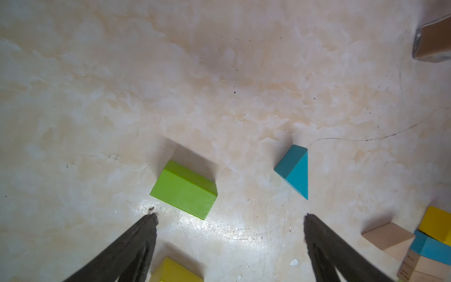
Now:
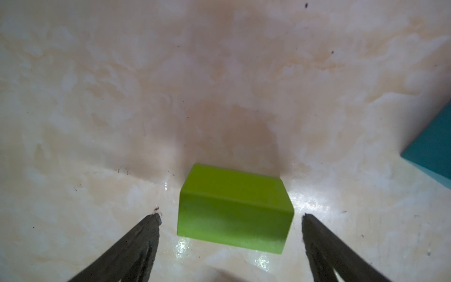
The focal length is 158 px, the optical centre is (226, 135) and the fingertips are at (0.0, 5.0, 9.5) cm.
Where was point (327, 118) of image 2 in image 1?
[241, 144]
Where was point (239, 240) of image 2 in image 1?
[184, 206]
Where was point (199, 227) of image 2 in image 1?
[165, 193]
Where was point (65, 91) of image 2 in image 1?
[91, 99]
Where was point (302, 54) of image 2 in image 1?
[231, 112]
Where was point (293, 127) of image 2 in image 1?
[224, 146]
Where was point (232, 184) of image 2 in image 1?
[187, 171]
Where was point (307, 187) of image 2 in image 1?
[229, 182]
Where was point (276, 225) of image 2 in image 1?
[206, 201]
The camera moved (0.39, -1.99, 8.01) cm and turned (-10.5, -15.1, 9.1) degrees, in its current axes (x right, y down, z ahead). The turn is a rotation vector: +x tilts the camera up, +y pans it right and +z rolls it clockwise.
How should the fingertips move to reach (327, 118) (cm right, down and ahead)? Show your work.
Match in image 1: (241, 144)
Lens distortion: small
Corrected for the turn = (241, 144) rotated by (10.5, 15.1, -9.1) degrees = (284, 108)
Disparity in x = 284 - 327 = -43 px
Pixels from centre = 284 - 226 = 58 px
Depth = (focal length × move right - pixels from centre × move ahead) / disparity = (158 × 0.39 - 58 × 8.01) / (-43) = (61.62 - 464.58) / (-43) = -402.96 / (-43) = 9.4 cm
Right of the camera = (x - centre x) × depth / focal length = (327 - 226) × 9.4 / 158 = 6.0 cm
Down from the camera = (y - centre y) × depth / focal length = (118 - 135) × 9.4 / 158 = -1.0 cm
From the fingertips = (right, down, depth) - fingertips = (6.0, -1.0, 9.4) - (0.0, 5.0, 9.5) = (6.0, -6.0, -0.1) cm
If I closed now, would that point be between the fingertips? no
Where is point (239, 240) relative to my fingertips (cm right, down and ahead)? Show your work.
Match in image 1: (184, 206)
Lens distortion: small
Corrected for the turn = (184, 206) rotated by (10.5, 15.1, -9.1) degrees = (236, 174)
Disparity in y = 174 - 240 = -66 px
Pixels from centre = 174 - 135 = 39 px
Depth = (focal length × move down - pixels from centre × move ahead) / disparity = (158 × (-1.99) - 39 × 8.01) / (-66) = (-314.42 - 312.39) / (-66) = -626.81 / (-66) = 9.5 cm
Right of the camera ≈ 0.7 cm
Down from the camera ≈ 5.9 cm
From the fingertips = (right, down, depth) - fingertips = (0.7, 5.9, 9.5) - (0.0, 5.0, 9.5) = (0.7, 0.9, 0.0) cm
If I closed now, would that point be between the fingertips? yes
